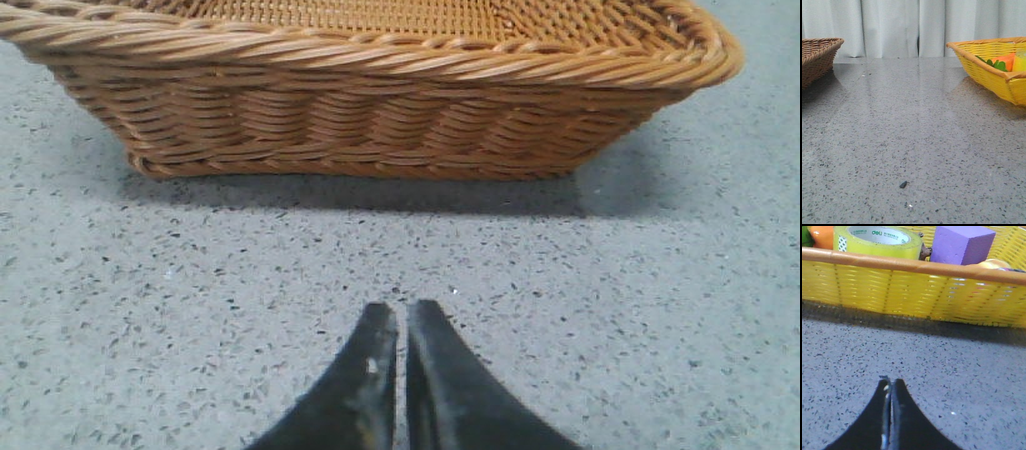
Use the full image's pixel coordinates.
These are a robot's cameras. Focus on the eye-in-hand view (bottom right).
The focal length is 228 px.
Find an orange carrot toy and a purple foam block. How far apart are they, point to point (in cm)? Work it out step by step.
Orange carrot toy: pixel (820, 235), depth ≈ 30.8 cm
Purple foam block: pixel (960, 243), depth ≈ 31.2 cm
Offset across the image ≈ 18.8 cm
Depth offset = 31.2 - 30.8 = 0.4 cm
Distance = sqrt(offset across the image^2 + depth offset^2) = sqrt(18.8^2 + 0.4^2) = 18.8 cm
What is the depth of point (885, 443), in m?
0.066
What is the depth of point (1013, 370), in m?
0.207
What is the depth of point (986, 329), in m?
0.252
